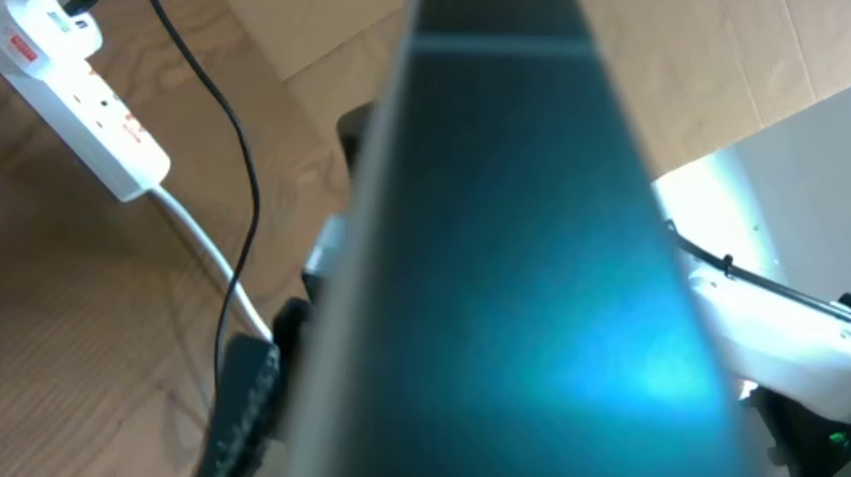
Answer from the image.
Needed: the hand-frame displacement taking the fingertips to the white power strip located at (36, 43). Estimate: 29.1cm to the left, 2.2cm up and 34.0cm forward.
